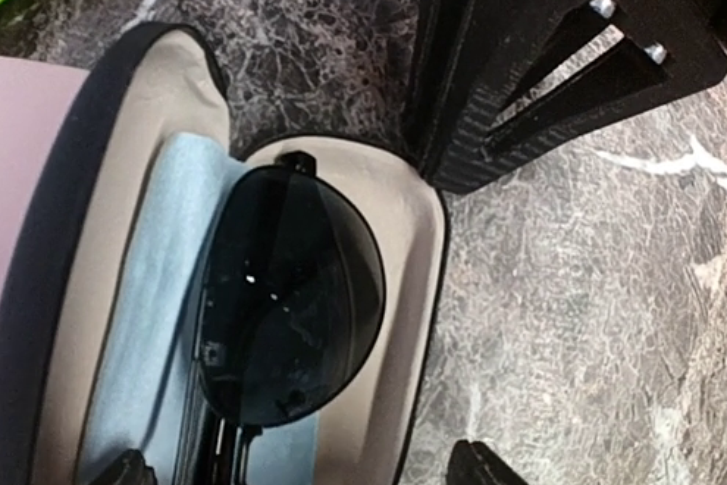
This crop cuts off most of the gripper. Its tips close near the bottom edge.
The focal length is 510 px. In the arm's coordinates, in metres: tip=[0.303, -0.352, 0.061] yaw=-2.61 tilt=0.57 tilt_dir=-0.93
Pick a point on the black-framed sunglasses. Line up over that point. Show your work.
Black-framed sunglasses: pixel (284, 306)
Going straight down, the gripper lands at: (313, 422)
Offset right in the picture ≈ -0.005 m
Offset up in the picture ≈ 0.034 m
Picture right, in the arm's axes = (cos(yaw), sin(yaw)) = (cos(-2.61), sin(-2.61)) = (-0.862, -0.507)
Picture up, in the arm's axes = (-sin(yaw), cos(yaw)) = (0.507, -0.862)
Move = offset right × picture right + offset up × picture up = -0.005 × (-0.862, -0.507) + 0.034 × (0.507, -0.862) = (0.022, -0.027) m
New position = tip + move = (0.303, -0.352) + (0.022, -0.027) = (0.325, -0.379) m
Length of the move = √(0.022² + (-0.027)²) = 0.035 m
Lined up already (within 0.02 m)? 0.035 ≥ 0.02, so no
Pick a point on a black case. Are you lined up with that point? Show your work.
Black case: pixel (423, 293)
Going straight down, the gripper lands at: (313, 422)
Offset right in the picture ≈ 0.031 m
Offset up in the picture ≈ 0.035 m
Picture right, in the arm's axes = (cos(yaw), sin(yaw)) = (cos(-2.61), sin(-2.61)) = (-0.862, -0.507)
Picture up, in the arm's axes = (-sin(yaw), cos(yaw)) = (0.507, -0.862)
Move = offset right × picture right + offset up × picture up = 0.031 × (-0.862, -0.507) + 0.035 × (0.507, -0.862) = (-0.009, -0.046) m
New position = tip + move = (0.303, -0.352) + (-0.009, -0.046) = (0.294, -0.398) m
Length of the move = √((-0.009)² + (-0.046)²) = 0.047 m
Lined up (within 0.02 m)? 0.047 ≥ 0.02, so no
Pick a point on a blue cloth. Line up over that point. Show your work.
Blue cloth: pixel (150, 293)
Going straight down, the gripper lands at: (313, 422)
Offset right in the picture ≈ -0.030 m
Offset up in the picture ≈ 0.037 m
Picture right, in the arm's axes = (cos(yaw), sin(yaw)) = (cos(-2.61), sin(-2.61)) = (-0.862, -0.507)
Picture up, in the arm's axes = (-sin(yaw), cos(yaw)) = (0.507, -0.862)
Move = offset right × picture right + offset up × picture up = -0.030 × (-0.862, -0.507) + 0.037 × (0.507, -0.862) = (0.045, -0.017) m
New position = tip + move = (0.303, -0.352) + (0.045, -0.017) = (0.348, -0.369) m
Length of the move = √(0.045² + (-0.017)²) = 0.048 m
Lined up already (within 0.02 m)? 0.048 ≥ 0.02, so no
